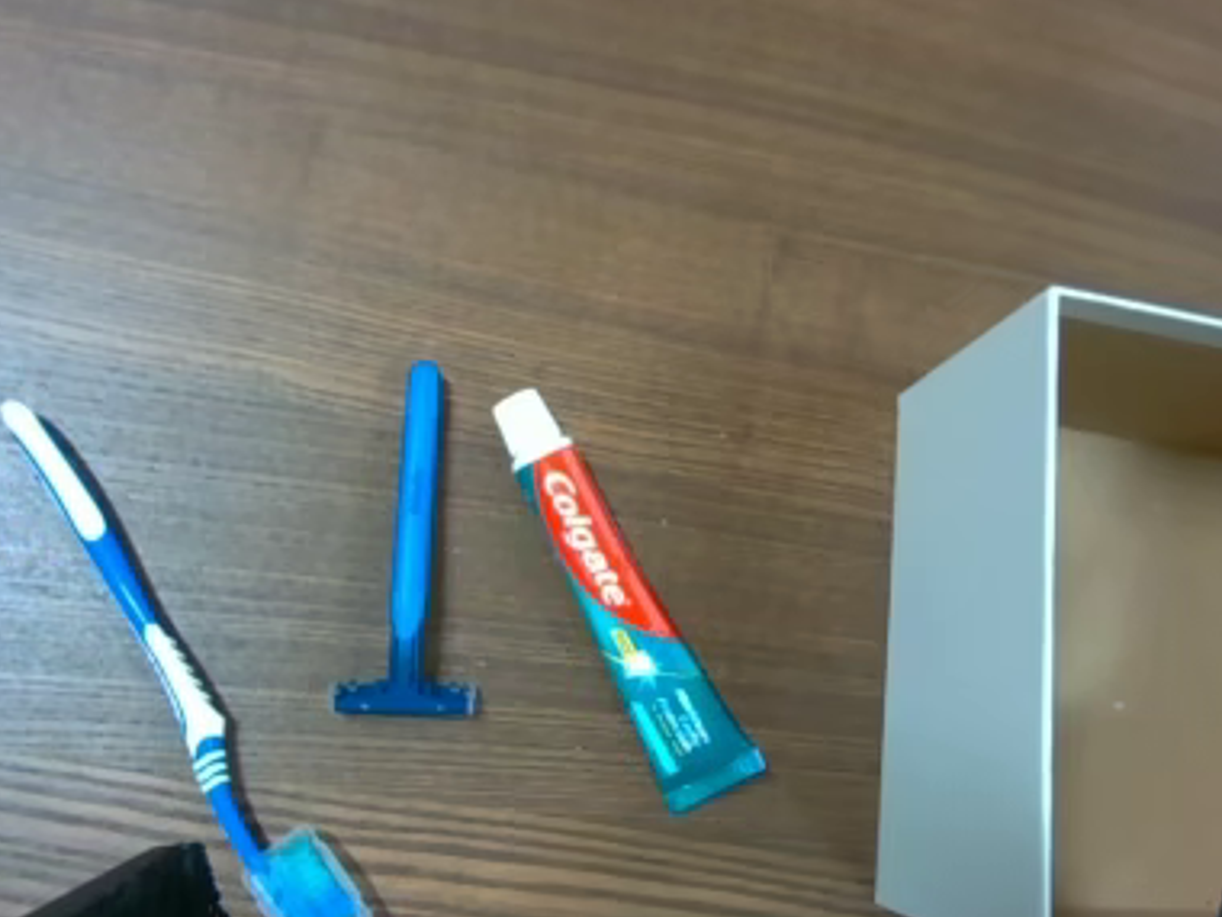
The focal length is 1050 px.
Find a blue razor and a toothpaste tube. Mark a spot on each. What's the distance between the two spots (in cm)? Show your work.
Blue razor: pixel (403, 693), depth: about 31.8 cm
Toothpaste tube: pixel (702, 751), depth: about 33.7 cm
Gap in the image plane: about 9.3 cm
Depth gap = 33.7 - 31.8 = 1.9 cm
Distance = sqrt(gap in the image plane^2 + depth gap^2) = sqrt(9.3^2 + 1.9^2) = 9.5 cm
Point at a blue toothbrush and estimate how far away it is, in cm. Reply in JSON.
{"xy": [303, 886], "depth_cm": 30.1}
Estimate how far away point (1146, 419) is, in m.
0.392
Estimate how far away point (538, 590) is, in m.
0.345
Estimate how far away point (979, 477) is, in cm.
32.0
